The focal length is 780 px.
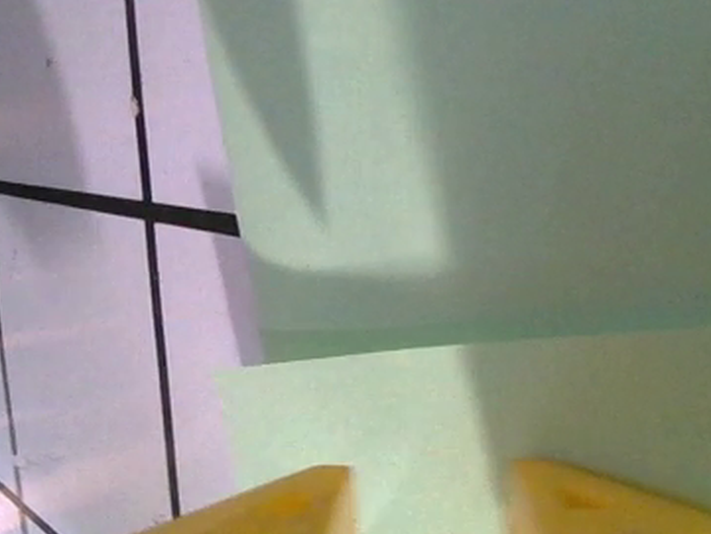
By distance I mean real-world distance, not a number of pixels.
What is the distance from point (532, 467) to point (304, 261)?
0.051 m

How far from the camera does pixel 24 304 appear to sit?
0.725 feet

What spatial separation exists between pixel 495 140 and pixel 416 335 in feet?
0.099

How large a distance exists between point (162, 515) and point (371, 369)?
0.087 meters

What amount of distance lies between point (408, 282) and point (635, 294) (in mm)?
34

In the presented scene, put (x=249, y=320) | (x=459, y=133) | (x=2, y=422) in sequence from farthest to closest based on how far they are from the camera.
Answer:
1. (x=2, y=422)
2. (x=249, y=320)
3. (x=459, y=133)

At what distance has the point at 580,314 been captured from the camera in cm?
8.7

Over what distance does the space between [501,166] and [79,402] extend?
14.9 cm

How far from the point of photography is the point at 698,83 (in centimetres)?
7.2

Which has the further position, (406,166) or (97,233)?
(97,233)

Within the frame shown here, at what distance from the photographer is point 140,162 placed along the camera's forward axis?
0.515 ft

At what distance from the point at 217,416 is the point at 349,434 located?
1.61 inches

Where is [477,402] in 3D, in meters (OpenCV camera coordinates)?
(0.016, 0.017, 0.100)

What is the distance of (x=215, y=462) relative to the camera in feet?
0.513

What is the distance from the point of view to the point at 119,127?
0.530ft

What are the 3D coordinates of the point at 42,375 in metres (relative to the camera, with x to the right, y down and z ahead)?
(-0.085, 0.029, 0.221)

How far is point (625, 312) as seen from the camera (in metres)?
0.082

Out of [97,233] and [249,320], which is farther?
[97,233]

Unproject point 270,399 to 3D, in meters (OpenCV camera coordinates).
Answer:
(-0.014, 0.022, 0.135)

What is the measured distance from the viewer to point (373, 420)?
0.381 ft

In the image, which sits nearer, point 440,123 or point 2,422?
point 440,123

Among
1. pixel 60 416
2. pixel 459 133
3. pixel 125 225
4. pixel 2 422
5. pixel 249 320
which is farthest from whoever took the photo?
pixel 2 422

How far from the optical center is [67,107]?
0.179 m
